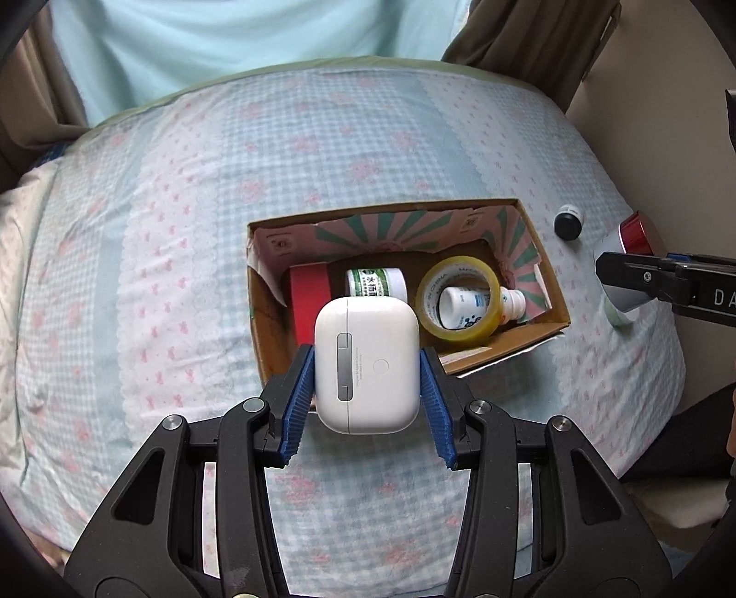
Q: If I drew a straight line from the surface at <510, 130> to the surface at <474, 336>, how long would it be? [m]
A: 0.497 m.
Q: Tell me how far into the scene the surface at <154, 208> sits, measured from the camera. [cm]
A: 35.0 cm.
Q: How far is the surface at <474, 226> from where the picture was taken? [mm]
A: 342 mm.
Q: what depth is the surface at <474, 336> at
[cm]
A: 27.4 cm.
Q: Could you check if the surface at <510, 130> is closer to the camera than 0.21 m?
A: No.
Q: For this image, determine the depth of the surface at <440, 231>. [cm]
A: 32.6 cm.
